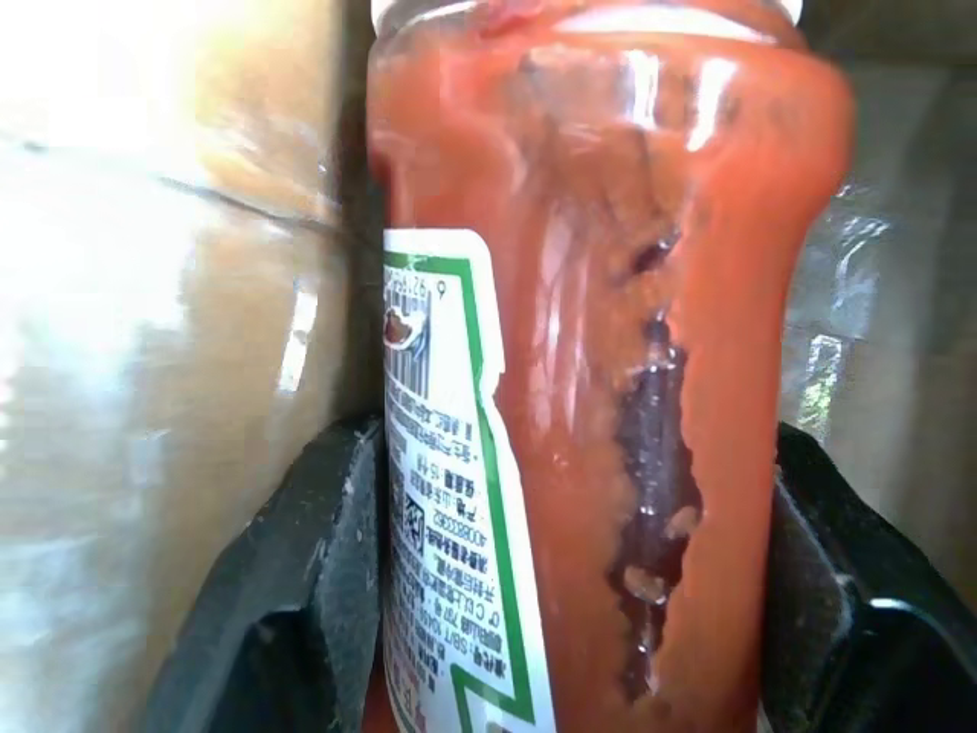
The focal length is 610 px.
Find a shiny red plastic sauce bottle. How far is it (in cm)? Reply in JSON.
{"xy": [608, 174], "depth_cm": 5.8}
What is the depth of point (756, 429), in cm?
6.5
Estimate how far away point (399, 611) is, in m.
0.08
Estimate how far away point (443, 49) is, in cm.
6.4
